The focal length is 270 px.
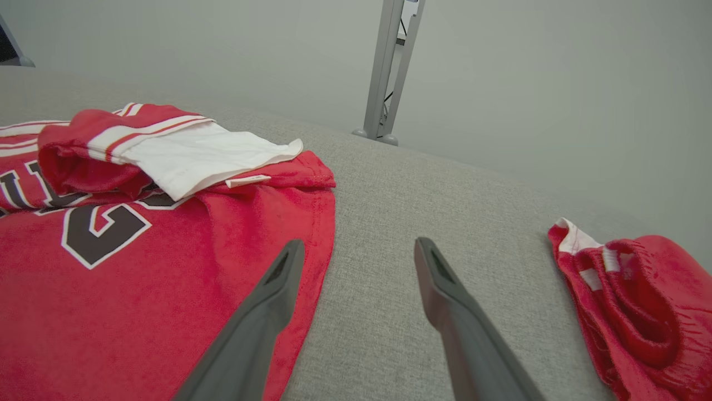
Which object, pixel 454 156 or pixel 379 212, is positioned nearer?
pixel 379 212

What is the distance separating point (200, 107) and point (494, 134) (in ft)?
1.801

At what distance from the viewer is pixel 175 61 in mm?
624

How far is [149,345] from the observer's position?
0.446 ft

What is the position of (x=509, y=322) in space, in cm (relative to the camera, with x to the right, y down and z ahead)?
(10.0, 6.6, 17.8)

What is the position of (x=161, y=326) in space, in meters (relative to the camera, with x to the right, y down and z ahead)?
(-0.103, 0.056, 0.143)

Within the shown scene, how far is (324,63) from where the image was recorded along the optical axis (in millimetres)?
560

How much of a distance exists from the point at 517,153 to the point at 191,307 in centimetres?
66.0

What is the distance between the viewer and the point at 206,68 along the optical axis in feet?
2.038

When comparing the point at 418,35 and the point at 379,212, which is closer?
the point at 379,212

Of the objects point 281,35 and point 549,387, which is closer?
point 549,387

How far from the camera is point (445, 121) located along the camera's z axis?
591mm

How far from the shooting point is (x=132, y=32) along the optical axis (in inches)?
23.52

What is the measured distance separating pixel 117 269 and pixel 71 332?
0.038 meters

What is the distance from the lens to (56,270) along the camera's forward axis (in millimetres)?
153

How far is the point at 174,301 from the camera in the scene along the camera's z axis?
15.2cm

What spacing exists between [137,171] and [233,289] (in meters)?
0.105
